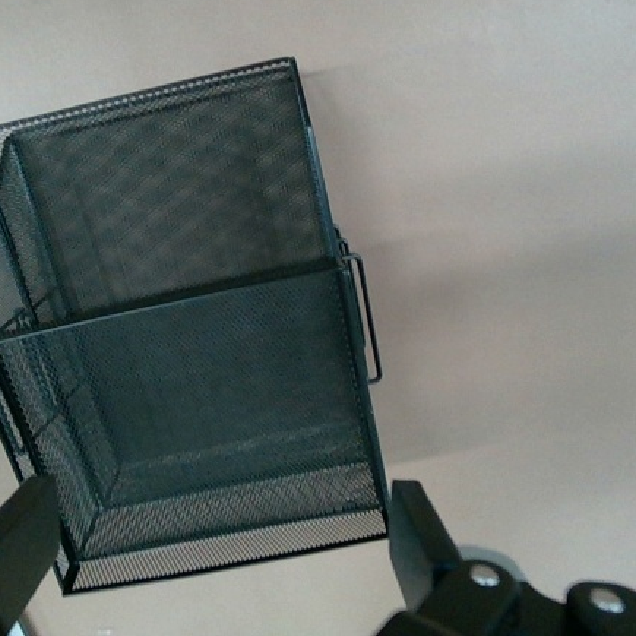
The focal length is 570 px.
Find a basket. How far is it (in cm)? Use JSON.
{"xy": [164, 277], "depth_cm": 50.1}
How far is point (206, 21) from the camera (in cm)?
45.0
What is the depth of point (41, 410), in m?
0.429
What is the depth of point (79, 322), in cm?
35.3
